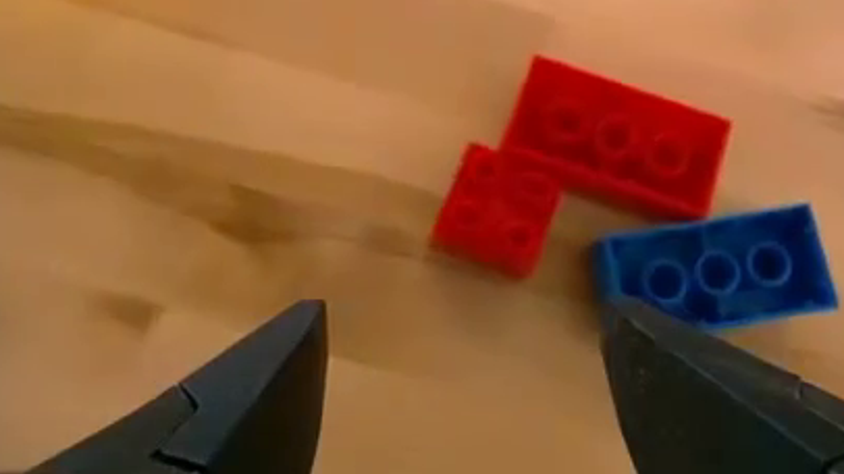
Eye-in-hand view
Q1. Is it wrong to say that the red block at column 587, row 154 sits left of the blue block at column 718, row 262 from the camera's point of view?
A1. no

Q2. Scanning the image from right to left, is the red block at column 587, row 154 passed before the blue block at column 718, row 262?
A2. no

